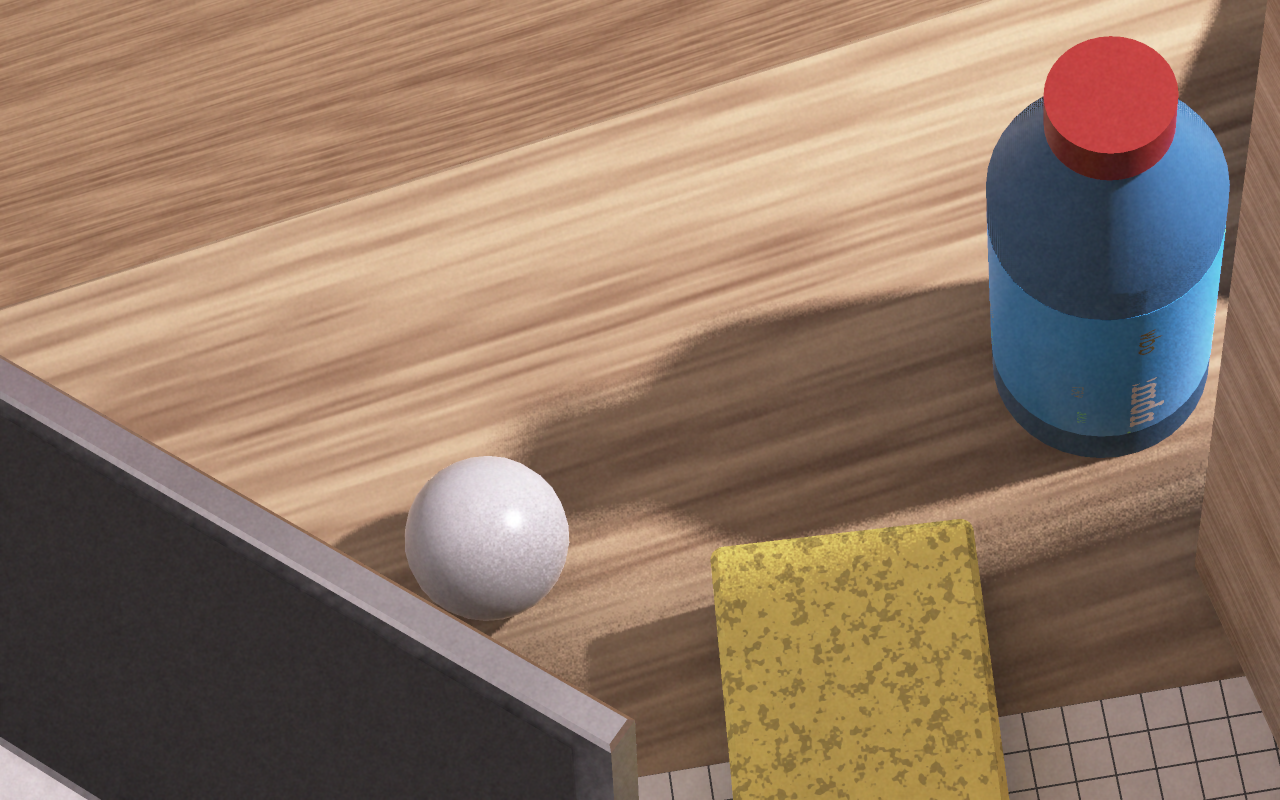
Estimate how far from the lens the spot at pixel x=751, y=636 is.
29.9 inches
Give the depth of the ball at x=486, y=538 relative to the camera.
30.6 inches
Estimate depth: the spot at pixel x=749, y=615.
30.0 inches
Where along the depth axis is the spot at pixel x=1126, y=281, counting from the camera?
28.1 inches
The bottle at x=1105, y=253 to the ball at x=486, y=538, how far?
6.9 inches
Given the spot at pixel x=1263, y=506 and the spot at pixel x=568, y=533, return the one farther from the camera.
the spot at pixel x=568, y=533
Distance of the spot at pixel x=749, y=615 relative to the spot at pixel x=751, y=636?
0.2 inches
